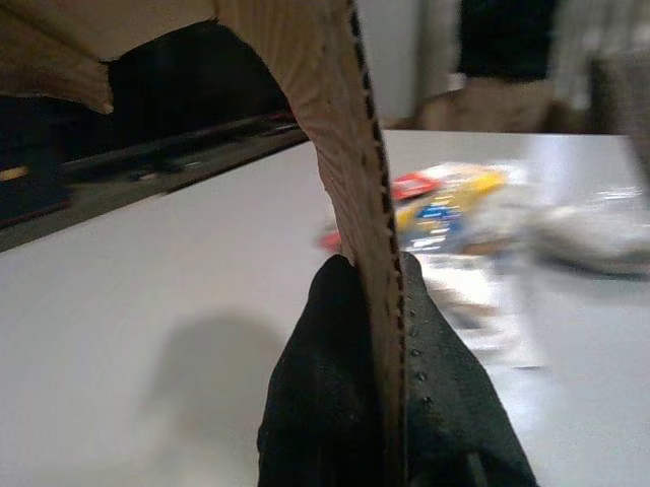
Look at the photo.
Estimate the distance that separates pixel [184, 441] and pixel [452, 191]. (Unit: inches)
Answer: approx 13.5 inches
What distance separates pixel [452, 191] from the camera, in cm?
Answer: Estimated at 44.9 centimetres.
